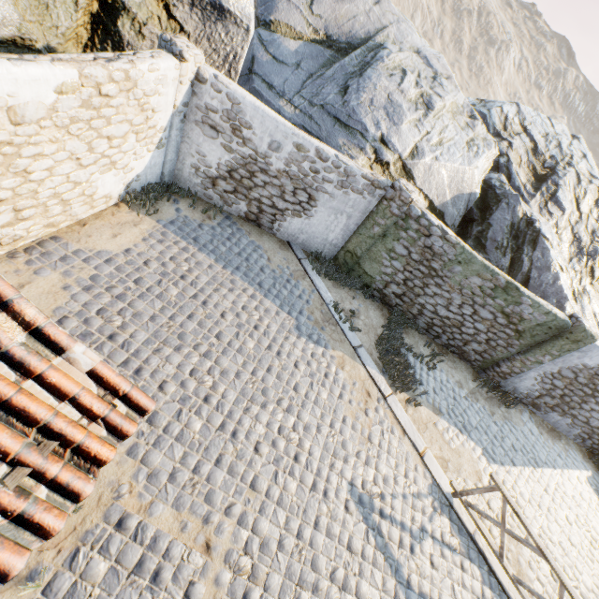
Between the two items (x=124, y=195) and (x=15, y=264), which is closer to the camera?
(x=15, y=264)

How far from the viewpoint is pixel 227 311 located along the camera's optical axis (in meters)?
6.82

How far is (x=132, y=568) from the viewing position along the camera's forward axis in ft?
12.5

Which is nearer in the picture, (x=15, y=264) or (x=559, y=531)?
(x=15, y=264)

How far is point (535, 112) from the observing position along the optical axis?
15891mm

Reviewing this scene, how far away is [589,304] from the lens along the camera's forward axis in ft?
42.5

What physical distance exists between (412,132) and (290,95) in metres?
3.70

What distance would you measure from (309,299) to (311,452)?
3.93m

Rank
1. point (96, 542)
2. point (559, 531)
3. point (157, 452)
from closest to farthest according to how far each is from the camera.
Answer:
point (96, 542)
point (157, 452)
point (559, 531)

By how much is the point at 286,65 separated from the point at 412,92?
12.8ft

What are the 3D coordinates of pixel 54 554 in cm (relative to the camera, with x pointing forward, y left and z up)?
(357, 292, -304)

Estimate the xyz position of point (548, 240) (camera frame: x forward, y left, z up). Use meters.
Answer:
(10.23, -8.52, 2.03)

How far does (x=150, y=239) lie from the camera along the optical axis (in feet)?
22.9

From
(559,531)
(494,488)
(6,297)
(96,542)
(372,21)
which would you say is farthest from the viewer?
(372,21)

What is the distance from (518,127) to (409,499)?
671 inches

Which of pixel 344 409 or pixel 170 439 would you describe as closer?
pixel 170 439

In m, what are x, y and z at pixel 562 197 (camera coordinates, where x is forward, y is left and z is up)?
(13.20, -11.61, 4.48)

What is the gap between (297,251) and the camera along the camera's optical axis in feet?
30.5

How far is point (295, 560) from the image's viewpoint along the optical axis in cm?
466

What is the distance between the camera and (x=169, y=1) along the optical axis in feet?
21.4

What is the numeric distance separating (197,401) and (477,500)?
6867 millimetres

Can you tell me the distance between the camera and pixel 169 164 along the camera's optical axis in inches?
311

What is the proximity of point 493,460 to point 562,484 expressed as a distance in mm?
2885
